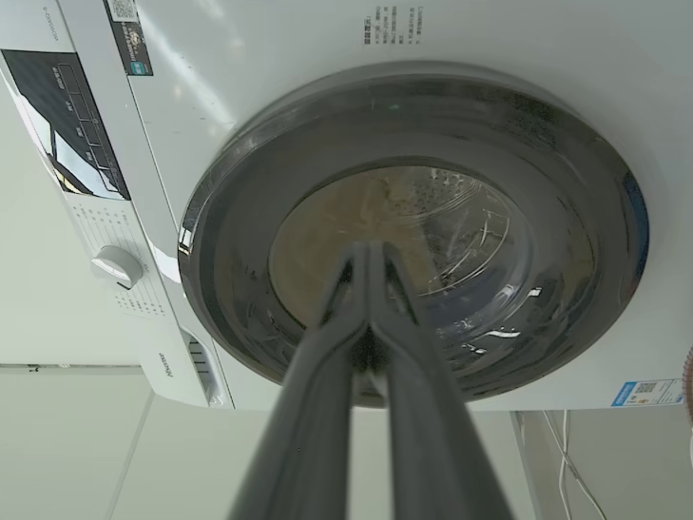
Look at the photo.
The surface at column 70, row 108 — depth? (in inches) Approx. 16.7 in.
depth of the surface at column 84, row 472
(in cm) Approx. 131.2 cm.
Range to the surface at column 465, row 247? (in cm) Approx. 56.3 cm.
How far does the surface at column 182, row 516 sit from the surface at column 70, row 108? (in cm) Approx. 113.4 cm.
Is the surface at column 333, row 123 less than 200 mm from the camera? No.
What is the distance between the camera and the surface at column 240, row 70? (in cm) Approx. 38.6 cm.
